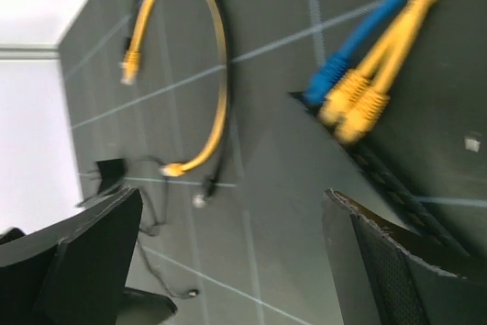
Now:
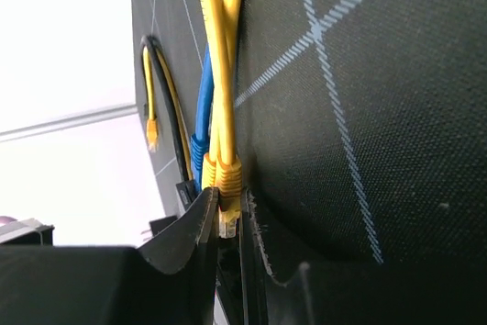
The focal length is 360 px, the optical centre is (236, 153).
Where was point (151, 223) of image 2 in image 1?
[98, 163]
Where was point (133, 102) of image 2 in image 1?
[49, 46]
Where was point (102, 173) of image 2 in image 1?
[4, 117]
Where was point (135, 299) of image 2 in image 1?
on the gripper
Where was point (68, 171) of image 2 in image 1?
out of view
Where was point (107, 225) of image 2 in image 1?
[6, 176]
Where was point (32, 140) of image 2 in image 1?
out of view
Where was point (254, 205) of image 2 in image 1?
on the gripper
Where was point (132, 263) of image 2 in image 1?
on the gripper
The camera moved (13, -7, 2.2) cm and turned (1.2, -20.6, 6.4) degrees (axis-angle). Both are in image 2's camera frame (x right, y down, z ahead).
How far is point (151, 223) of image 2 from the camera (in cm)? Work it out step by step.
Match in image 1: (98, 163)
Lens distortion: small
With the camera's turn undone = (98, 163) rotated by (-1.2, 20.6, -6.4) degrees = (236, 177)
Shift in x = 236 − 151 = 85 px
Pixels from centre = 236 − 236 = 0 px
Depth = (focal length × move right − pixels from centre × move ahead) ÷ shift = (360 × 13 − 0 × 2.2) ÷ 85 = (4680 − 0) ÷ 85 = 4680 ÷ 85 = 55.1 cm
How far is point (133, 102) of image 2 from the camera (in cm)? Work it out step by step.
Match in image 1: (49, 46)
Lens distortion: small
With the camera's turn undone = (49, 46) rotated by (-1.2, 20.6, -6.4) degrees = (184, 78)
Shift in x = 184 − 133 = 51 px
Pixels from centre = 184 − 236 = -52 px
Depth = (focal length × move right − pixels from centre × move ahead) ÷ shift = (360 × 13 − (-52) × 2.2) ÷ 51 = (4680 − (-114.4)) ÷ 51 = 4794.4 ÷ 51 = 94.0 cm
